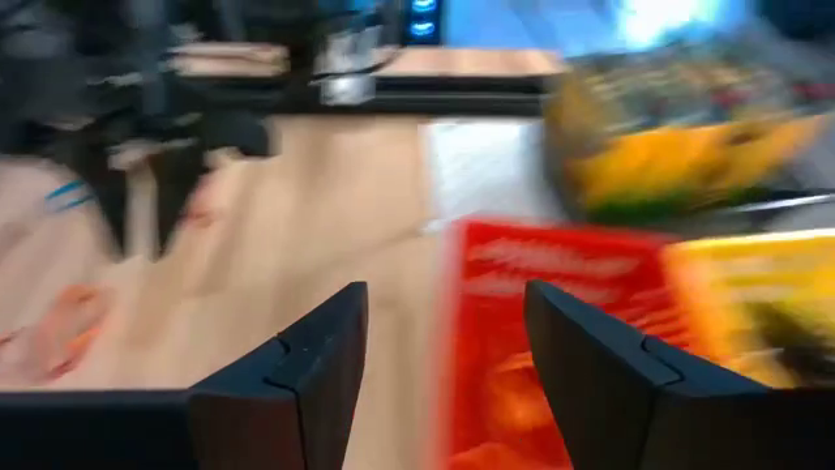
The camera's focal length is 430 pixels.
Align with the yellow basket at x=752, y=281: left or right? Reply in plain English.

Confirmed: right.

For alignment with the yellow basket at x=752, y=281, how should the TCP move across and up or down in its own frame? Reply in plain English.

Shift 6.9 inches right and 2.0 inches down.

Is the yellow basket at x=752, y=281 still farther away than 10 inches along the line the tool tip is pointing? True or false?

False

